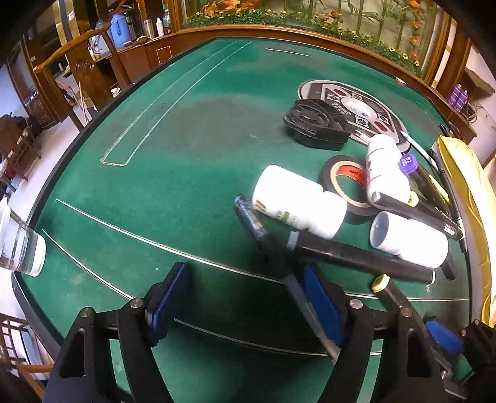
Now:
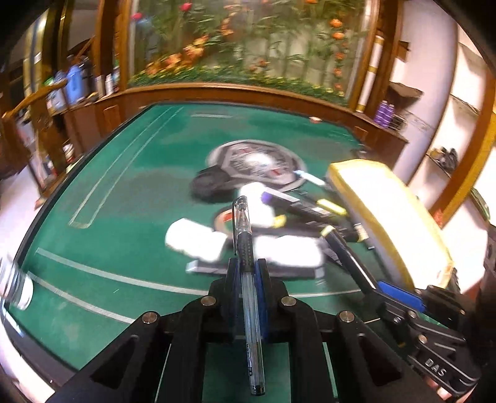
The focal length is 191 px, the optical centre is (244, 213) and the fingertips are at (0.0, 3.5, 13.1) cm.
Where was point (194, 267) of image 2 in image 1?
[295, 243]
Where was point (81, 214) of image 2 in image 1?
[117, 149]
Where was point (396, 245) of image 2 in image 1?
[488, 256]
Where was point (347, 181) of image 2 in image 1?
[457, 164]
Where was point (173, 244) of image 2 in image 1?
[267, 204]
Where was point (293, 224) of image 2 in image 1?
[423, 206]
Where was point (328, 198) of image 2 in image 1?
[434, 176]
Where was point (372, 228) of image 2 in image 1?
[473, 228]
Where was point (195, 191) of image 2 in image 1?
[288, 126]
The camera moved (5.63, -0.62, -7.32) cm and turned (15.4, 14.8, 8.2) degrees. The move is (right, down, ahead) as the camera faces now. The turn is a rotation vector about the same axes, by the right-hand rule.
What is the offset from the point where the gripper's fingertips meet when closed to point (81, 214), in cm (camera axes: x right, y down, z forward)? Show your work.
Match in image 1: (117, 149)
Lens distortion: too large to triangulate
Depth ≈ 21.2 cm
Right of the camera ≈ -25.0 cm
Down from the camera ≈ 0.0 cm
Offset = (right, down, depth) - fingertips = (-25.0, 0.0, 21.2) - (0.0, 3.5, 13.1) = (-25.0, -3.5, 8.1) cm
Between the fingers? no
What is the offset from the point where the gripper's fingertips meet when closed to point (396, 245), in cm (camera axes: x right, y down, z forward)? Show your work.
Match in image 1: (488, 256)
Lens distortion: too large to triangulate
Depth ≈ 19.8 cm
Right of the camera ≈ 20.8 cm
Down from the camera ≈ 4.3 cm
Offset = (right, down, depth) - fingertips = (20.8, 4.3, 19.8) - (0.0, 3.5, 13.1) = (20.8, 0.8, 6.7) cm
Between the fingers? no
